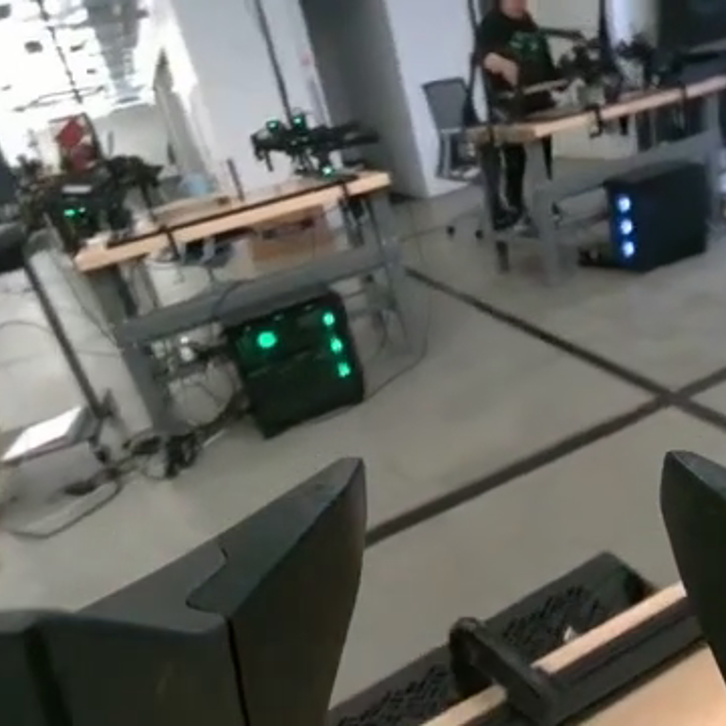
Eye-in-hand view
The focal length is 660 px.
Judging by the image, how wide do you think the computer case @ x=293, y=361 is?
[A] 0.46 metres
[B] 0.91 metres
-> [A] 0.46 metres
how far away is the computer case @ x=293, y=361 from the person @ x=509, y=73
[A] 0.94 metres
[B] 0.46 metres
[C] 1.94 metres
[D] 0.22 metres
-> [C] 1.94 metres
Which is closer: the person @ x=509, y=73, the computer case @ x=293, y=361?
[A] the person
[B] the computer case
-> [B] the computer case
